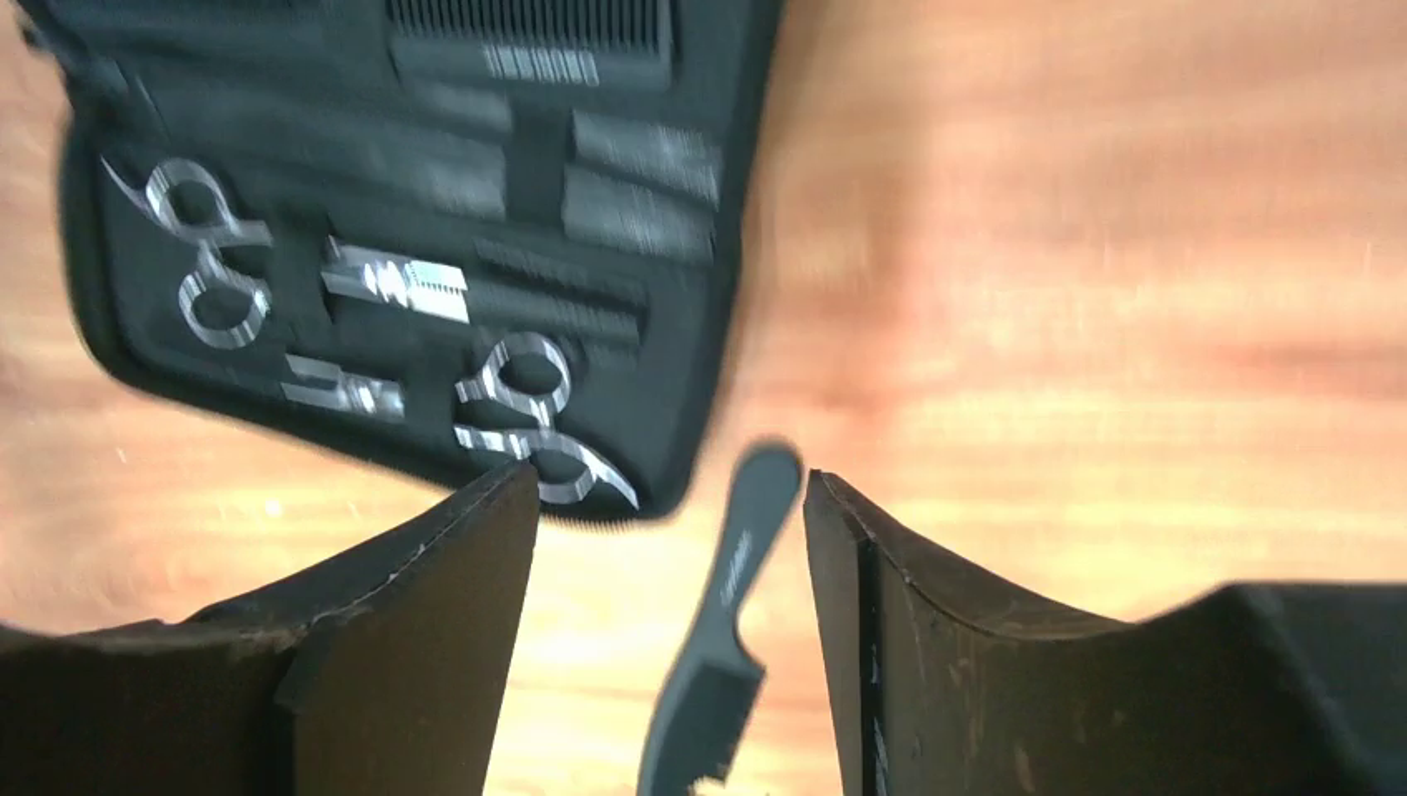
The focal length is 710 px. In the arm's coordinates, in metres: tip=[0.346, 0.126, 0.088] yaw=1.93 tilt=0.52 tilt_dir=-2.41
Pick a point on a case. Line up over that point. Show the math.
Case: pixel (472, 158)
Spot straight below the gripper: (725, 366)
Offset right in the picture ≈ -0.073 m
Offset up in the picture ≈ 0.059 m
Picture right, in the arm's axes = (cos(yaw), sin(yaw)) = (cos(1.93), sin(1.93)) = (-0.352, 0.936)
Picture up, in the arm's axes = (-sin(yaw), cos(yaw)) = (-0.936, -0.352)
Move = offset right × picture right + offset up × picture up = -0.073 × (-0.352, 0.936) + 0.059 × (-0.936, -0.352) = (-0.030, -0.089) m
New position = tip + move = (0.346, 0.126) + (-0.030, -0.089) = (0.316, 0.037) m
Distance to move = √((-0.030)² + (-0.089)²) = 0.094 m
Lined up before moving (within 0.02 m)? 0.094 ≥ 0.02, so no
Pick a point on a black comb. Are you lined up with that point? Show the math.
Black comb: pixel (559, 42)
Spot straight below the gripper: (725, 366)
Offset right in the picture ≈ -0.040 m
Offset up in the picture ≈ 0.088 m
Picture right, in the arm's axes = (cos(yaw), sin(yaw)) = (cos(1.93), sin(1.93)) = (-0.352, 0.936)
Picture up, in the arm's axes = (-sin(yaw), cos(yaw)) = (-0.936, -0.352)
Move = offset right × picture right + offset up × picture up = -0.040 × (-0.352, 0.936) + 0.088 × (-0.936, -0.352) = (-0.068, -0.068) m
New position = tip + move = (0.346, 0.126) + (-0.068, -0.068) = (0.278, 0.058) m
Distance to move = √((-0.068)² + (-0.068)²) = 0.096 m
Lined up (within 0.02 m)? 0.096 ≥ 0.02, so no
